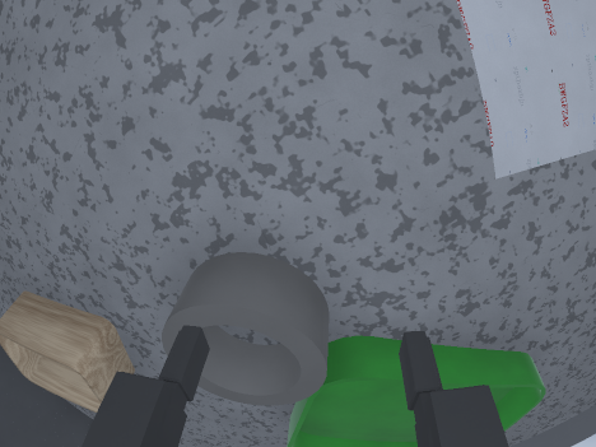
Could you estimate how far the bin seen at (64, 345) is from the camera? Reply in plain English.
From the lens, the bin seen at (64, 345) is about 22.5 centimeters away.

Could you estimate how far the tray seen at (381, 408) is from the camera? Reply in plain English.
From the lens, the tray seen at (381, 408) is about 28.3 centimeters away.

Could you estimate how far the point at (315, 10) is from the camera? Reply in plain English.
From the lens, the point at (315, 10) is about 13.0 centimeters away.

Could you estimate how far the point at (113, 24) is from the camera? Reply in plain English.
From the lens, the point at (113, 24) is about 13.8 centimeters away.

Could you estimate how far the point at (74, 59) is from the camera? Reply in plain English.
From the lens, the point at (74, 59) is about 14.9 centimeters away.

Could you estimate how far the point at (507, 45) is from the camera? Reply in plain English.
From the lens, the point at (507, 45) is about 12.2 centimeters away.

